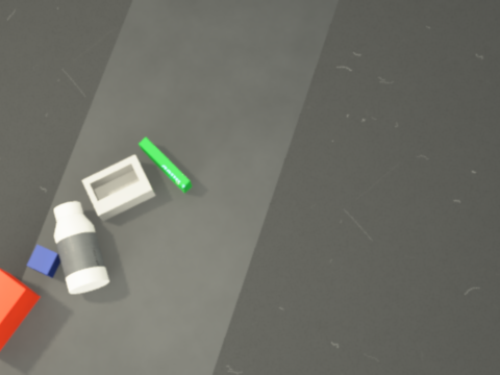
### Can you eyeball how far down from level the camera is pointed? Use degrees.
75

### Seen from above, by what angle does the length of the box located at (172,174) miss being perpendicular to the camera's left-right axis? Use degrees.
40

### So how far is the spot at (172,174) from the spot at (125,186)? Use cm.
6

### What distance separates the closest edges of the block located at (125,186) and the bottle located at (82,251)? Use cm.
1

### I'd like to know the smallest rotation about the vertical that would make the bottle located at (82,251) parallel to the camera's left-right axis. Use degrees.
72

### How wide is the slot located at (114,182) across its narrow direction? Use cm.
2

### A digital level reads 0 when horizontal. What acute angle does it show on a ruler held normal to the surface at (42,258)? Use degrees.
90

